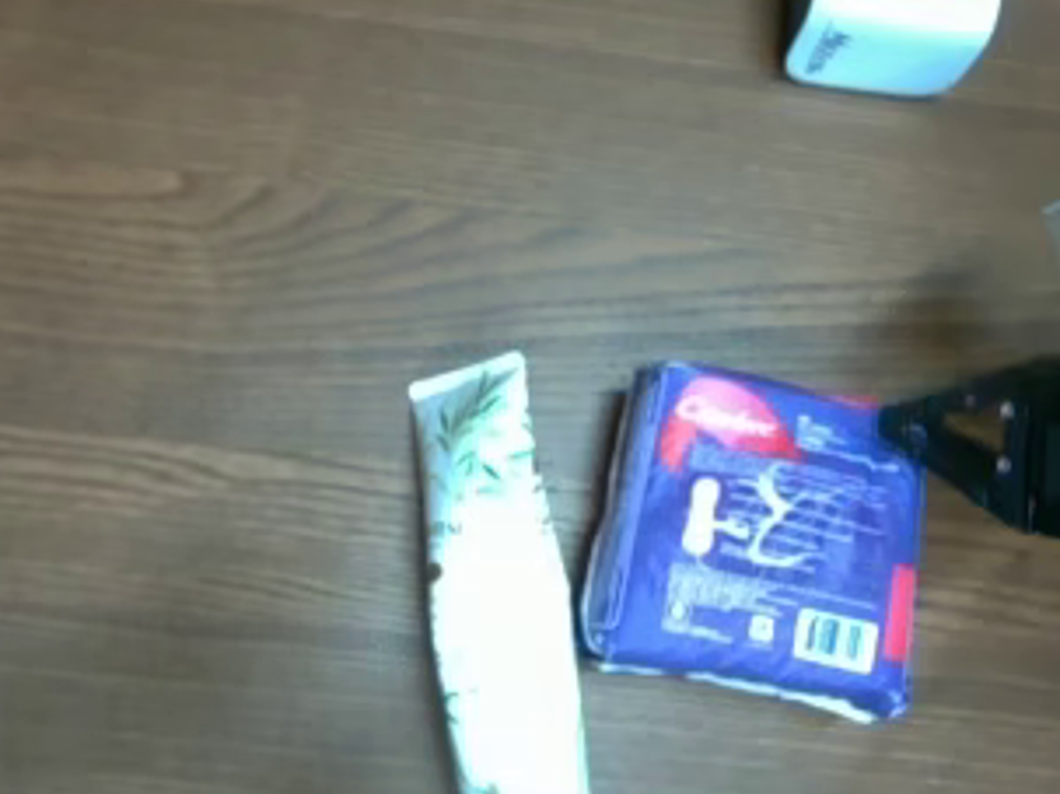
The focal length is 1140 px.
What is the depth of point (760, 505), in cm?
45.5
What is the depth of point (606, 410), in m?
0.516
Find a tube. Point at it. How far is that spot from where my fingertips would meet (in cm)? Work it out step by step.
Where the fingertips would meet: pixel (531, 758), depth: about 9.5 cm
Tube: pixel (502, 603), depth: about 44.0 cm
Forward = object depth - fingertip depth = 44.0 - 9.5 = 34.5 cm
Right of the fingertips: about -1.5 cm
Down from the fingertips: about 6.2 cm
Straight-line distance = sqrt(forward^2 + right^2 + down^2) = sqrt(34.5^2 + (-1.5)^2 + 6.2^2) = 35.1 cm
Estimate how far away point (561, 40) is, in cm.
55.4
